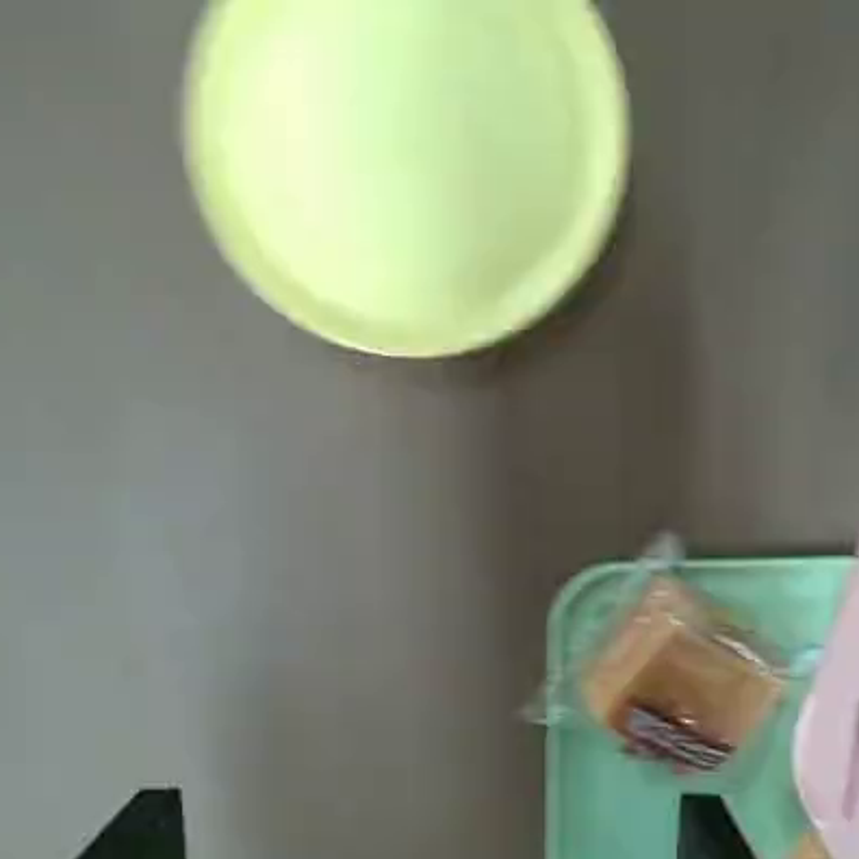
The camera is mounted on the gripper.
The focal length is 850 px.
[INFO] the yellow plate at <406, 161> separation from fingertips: 31.0 centimetres.
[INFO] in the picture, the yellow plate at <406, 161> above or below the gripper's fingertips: Above.
